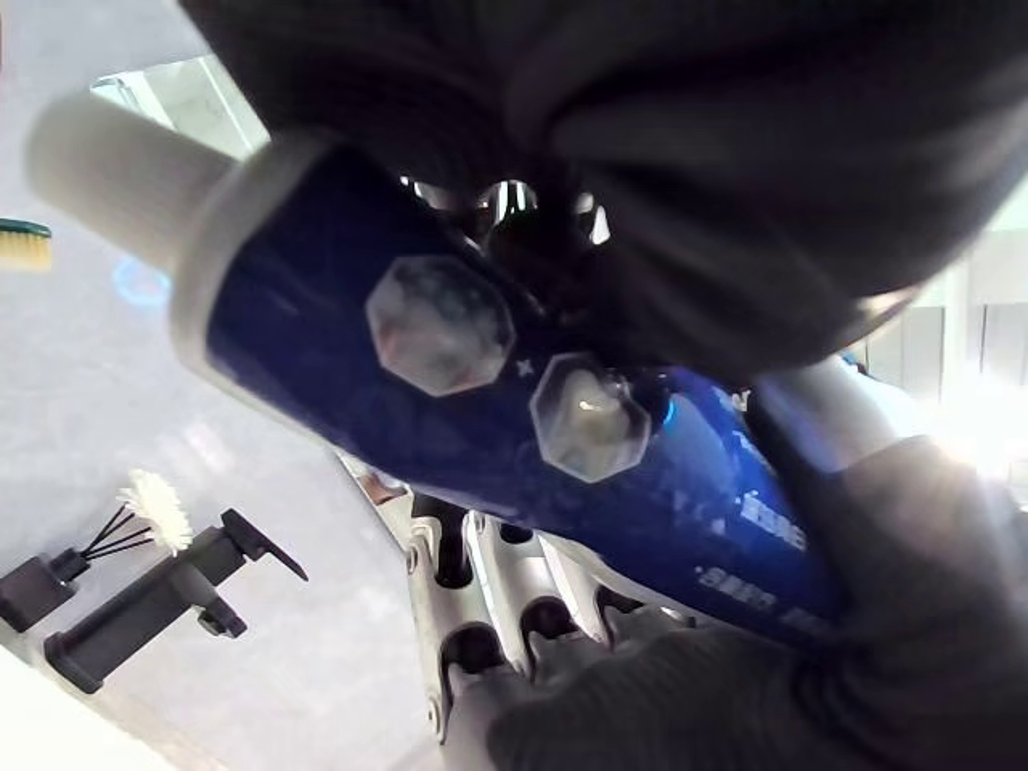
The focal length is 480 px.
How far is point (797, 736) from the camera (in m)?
0.072
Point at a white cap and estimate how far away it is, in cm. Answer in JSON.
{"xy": [130, 177], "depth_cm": 5.0}
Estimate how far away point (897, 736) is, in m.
0.069
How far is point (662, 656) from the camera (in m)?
0.082
